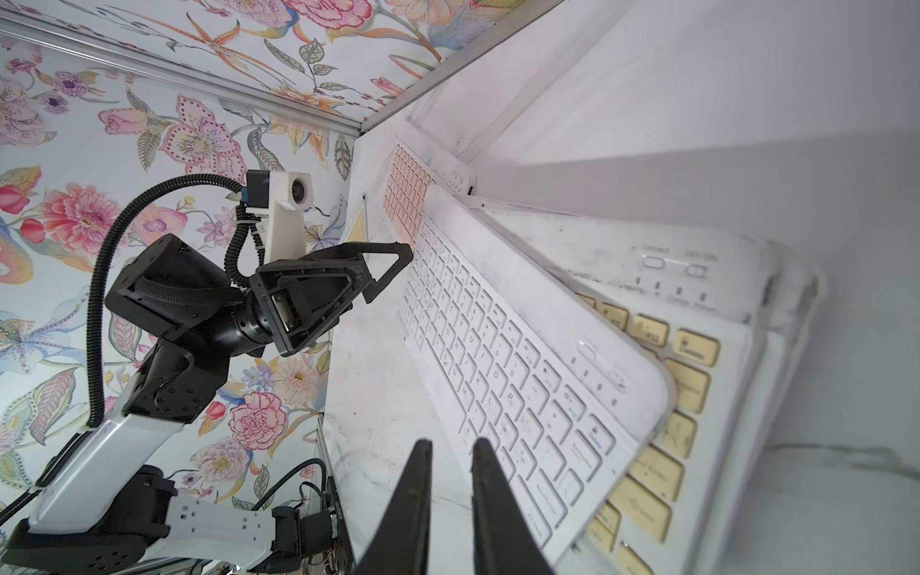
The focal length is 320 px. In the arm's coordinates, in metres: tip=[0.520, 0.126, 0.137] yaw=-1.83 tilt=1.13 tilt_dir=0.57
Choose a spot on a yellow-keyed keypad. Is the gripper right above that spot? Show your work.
Yellow-keyed keypad: pixel (691, 388)
Spot straight below the gripper: (607, 426)
Gap right in the image ≈ 0.032 m
Gap up in the image ≈ 0.018 m
Image right, in the arm's axes = (cos(yaw), sin(yaw)) = (cos(-1.83), sin(-1.83)) = (-0.256, -0.967)
Image up, in the arm's axes = (-sin(yaw), cos(yaw)) = (0.967, -0.256)
Move = gap right × image right + gap up × image up = 0.032 × (-0.256, -0.967) + 0.018 × (0.967, -0.256) = (0.009, -0.036) m
New position = tip + move = (0.520, 0.126) + (0.009, -0.036) = (0.529, 0.090) m
Length of the move = √(0.009² + (-0.036)²) = 0.037 m
Lined up (within 0.02 m)? 0.037 ≥ 0.02, so no
